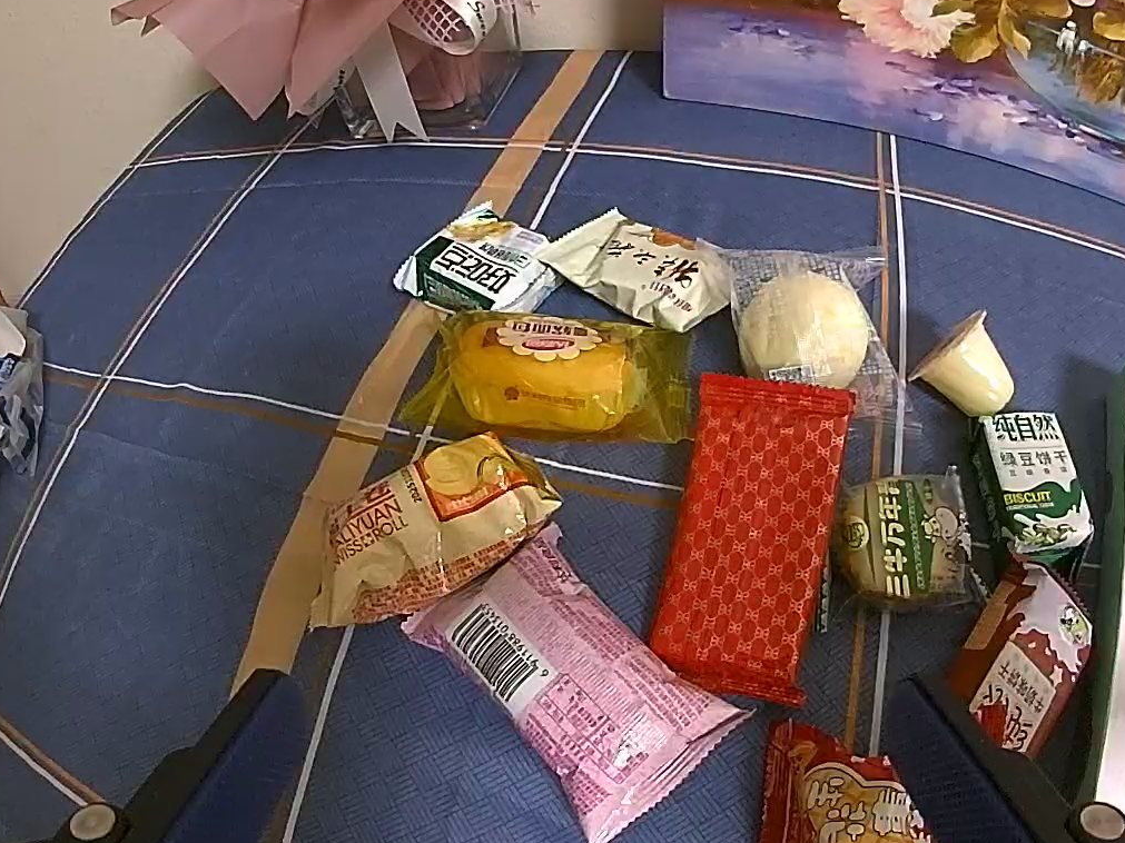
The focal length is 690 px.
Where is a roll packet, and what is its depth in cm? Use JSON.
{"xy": [653, 276], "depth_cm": 29.6}
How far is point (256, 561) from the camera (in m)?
0.269
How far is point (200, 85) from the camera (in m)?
0.539
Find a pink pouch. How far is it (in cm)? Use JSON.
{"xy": [604, 713], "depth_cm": 19.4}
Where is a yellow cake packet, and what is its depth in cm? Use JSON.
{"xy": [542, 376], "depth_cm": 26.0}
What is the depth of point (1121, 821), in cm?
5.8
